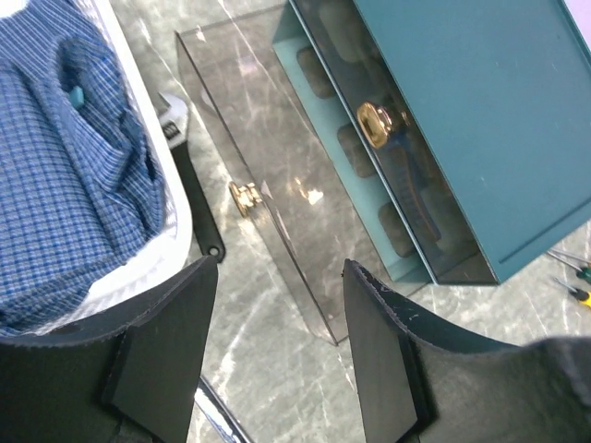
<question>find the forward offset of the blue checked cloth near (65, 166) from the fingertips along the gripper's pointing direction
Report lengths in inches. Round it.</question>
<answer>6 in</answer>
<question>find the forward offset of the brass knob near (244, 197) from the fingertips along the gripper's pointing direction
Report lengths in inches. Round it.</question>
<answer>6 in</answer>
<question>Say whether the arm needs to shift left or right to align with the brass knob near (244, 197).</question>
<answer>left</answer>
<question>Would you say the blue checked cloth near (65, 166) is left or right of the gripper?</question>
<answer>left</answer>
